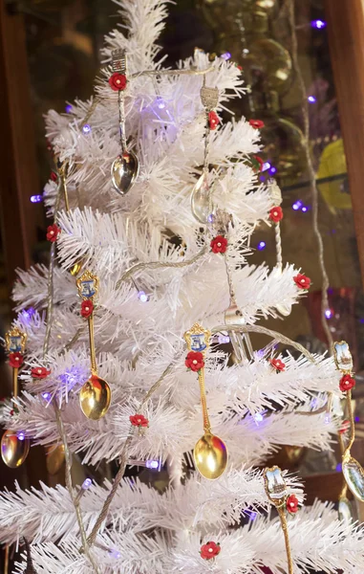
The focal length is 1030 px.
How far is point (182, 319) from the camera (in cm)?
86.1
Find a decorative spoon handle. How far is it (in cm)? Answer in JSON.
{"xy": [197, 349], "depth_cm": 76.1}
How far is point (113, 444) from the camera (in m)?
0.84
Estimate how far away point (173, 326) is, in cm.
85.2
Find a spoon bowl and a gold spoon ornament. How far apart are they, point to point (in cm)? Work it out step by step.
Spoon bowl: pixel (210, 456), depth: about 74.9 cm
Gold spoon ornament: pixel (208, 442), depth: about 75.2 cm
Gap across the image: about 1.0 cm
Depth gap = 75.2 - 74.9 = 0.3 cm
Distance = sqrt(gap across the image^2 + depth gap^2) = sqrt(1.0^2 + 0.3^2) = 1.0 cm
